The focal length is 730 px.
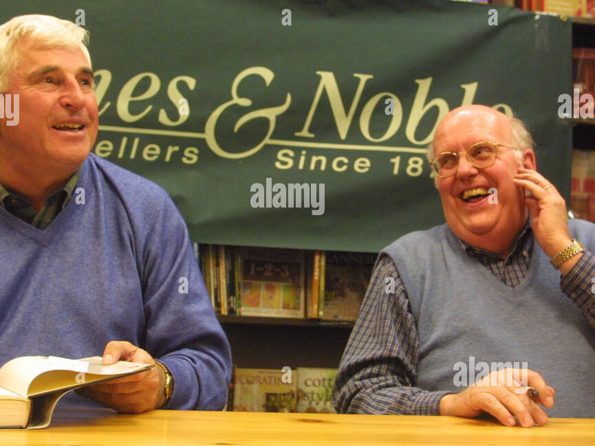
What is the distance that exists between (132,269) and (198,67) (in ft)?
4.13

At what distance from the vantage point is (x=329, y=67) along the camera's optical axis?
103 inches

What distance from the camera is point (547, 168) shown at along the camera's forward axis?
2704mm

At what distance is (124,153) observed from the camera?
2.48 metres

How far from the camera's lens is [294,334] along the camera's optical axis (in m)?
2.84

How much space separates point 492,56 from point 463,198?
1.14 meters

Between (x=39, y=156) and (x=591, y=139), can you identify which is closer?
(x=39, y=156)

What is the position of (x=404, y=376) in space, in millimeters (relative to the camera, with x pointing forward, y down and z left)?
(1576, 332, -231)

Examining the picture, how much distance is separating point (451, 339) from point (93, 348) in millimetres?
745

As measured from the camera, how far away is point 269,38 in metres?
2.58

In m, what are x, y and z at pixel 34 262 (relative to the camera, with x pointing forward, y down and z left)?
(1.40, 0.08, 0.51)

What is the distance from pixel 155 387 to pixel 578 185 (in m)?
2.26

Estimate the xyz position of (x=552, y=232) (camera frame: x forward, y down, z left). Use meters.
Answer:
(1.62, 0.02, -0.56)

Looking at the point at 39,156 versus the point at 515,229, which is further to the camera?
the point at 515,229

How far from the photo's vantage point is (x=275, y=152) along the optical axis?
8.40 ft

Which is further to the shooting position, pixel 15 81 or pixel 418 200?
pixel 418 200

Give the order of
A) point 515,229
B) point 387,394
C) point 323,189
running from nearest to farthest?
point 387,394
point 515,229
point 323,189

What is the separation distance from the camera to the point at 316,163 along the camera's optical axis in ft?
8.48

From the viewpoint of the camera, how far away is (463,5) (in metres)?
2.69

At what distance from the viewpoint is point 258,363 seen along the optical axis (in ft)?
9.16

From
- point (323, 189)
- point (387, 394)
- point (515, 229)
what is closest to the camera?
point (387, 394)

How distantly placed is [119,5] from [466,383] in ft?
5.67

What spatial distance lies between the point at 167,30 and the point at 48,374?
1790 millimetres
